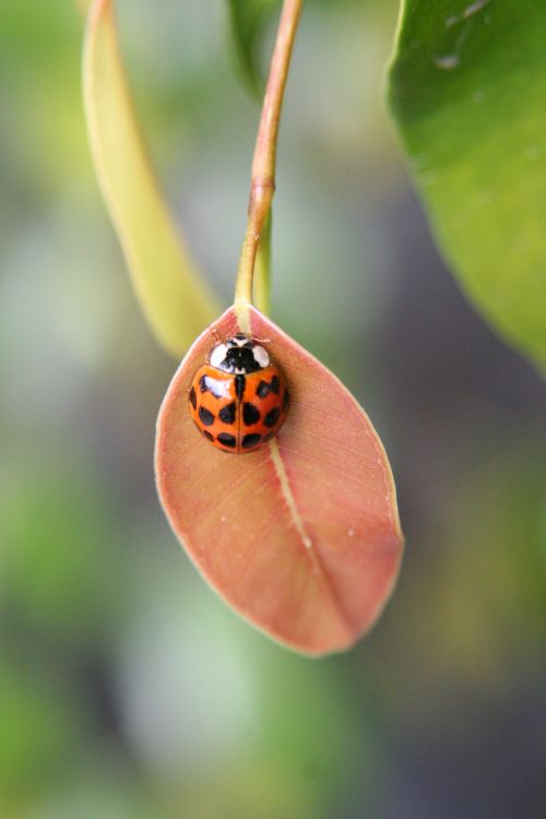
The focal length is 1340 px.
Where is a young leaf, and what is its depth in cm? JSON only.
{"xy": [284, 503], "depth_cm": 7.5}
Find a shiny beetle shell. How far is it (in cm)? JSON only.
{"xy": [238, 395], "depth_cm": 8.1}
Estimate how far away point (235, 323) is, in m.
0.071
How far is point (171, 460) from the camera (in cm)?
7.3
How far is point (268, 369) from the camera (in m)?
0.076
